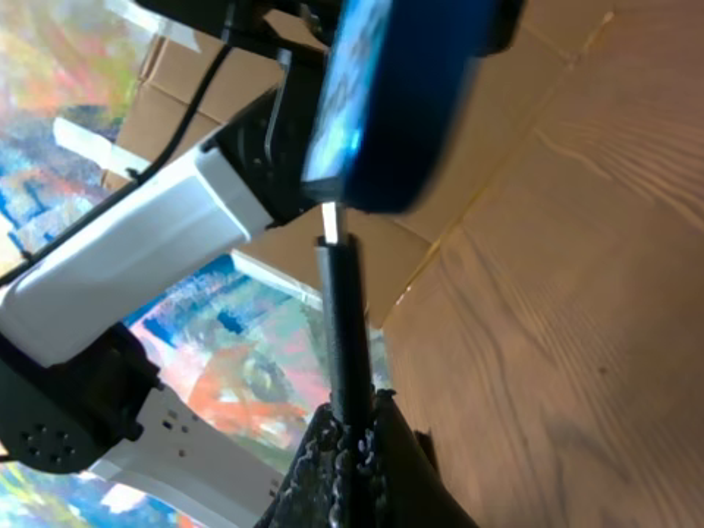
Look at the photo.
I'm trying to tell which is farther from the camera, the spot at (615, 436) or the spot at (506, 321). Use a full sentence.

Checking the spot at (615, 436) against the spot at (506, 321), the farther from the camera turns out to be the spot at (506, 321).

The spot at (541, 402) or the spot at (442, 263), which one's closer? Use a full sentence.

In this photo, of the spot at (442, 263) and the spot at (541, 402), the one closer to the camera is the spot at (541, 402).

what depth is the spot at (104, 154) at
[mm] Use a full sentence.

The camera is separated from the spot at (104, 154) by 829 mm.

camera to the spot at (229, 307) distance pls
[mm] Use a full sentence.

The spot at (229, 307) is at a depth of 975 mm.

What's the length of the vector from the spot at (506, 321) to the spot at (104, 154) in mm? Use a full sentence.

A string stretched from the spot at (506, 321) to the spot at (104, 154) would measure 723 mm.

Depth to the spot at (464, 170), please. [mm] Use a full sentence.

From the viewpoint of this photo, the spot at (464, 170) is 856 mm away.

